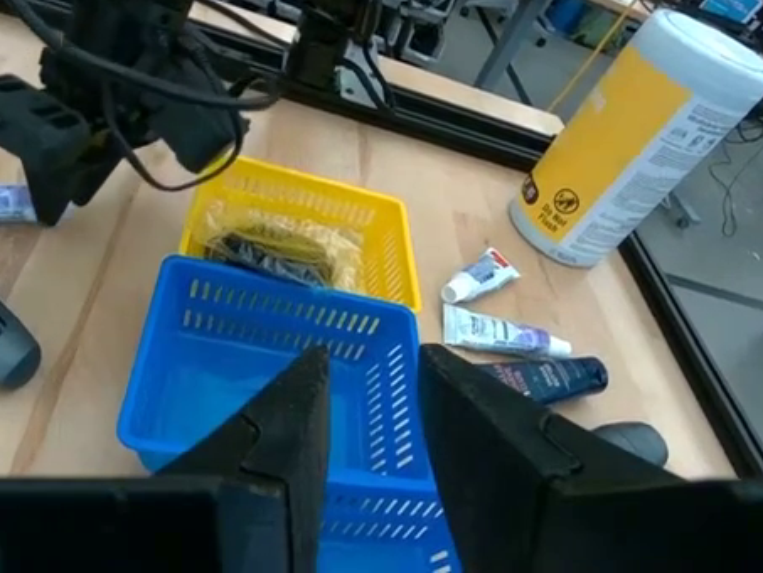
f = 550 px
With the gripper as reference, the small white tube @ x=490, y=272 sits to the right.
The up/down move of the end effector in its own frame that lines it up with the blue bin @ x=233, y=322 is 9.0 centimetres down.
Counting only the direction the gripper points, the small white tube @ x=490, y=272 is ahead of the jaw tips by 33.8 centimetres.
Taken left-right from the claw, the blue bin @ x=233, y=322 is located 6.4 centimetres left.
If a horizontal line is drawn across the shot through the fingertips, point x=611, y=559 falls below it.
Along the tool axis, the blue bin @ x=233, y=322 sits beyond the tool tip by 20.5 centimetres.
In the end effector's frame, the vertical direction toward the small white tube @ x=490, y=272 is down.
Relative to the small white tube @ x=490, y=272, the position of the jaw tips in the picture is lower.
